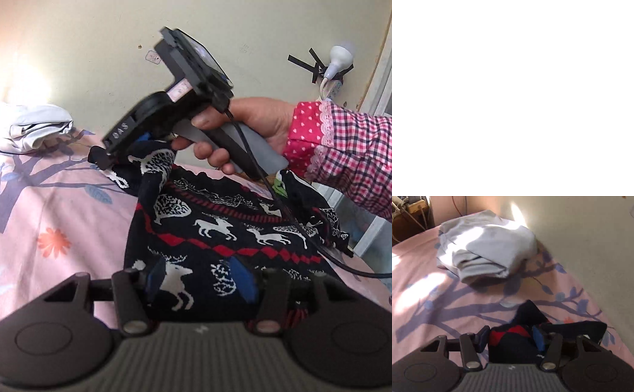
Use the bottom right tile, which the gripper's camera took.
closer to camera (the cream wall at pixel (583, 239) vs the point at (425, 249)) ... the cream wall at pixel (583, 239)
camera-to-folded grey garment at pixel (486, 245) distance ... 233 millimeters
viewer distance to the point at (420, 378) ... 36 millimeters
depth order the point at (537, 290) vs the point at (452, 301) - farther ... the point at (537, 290)
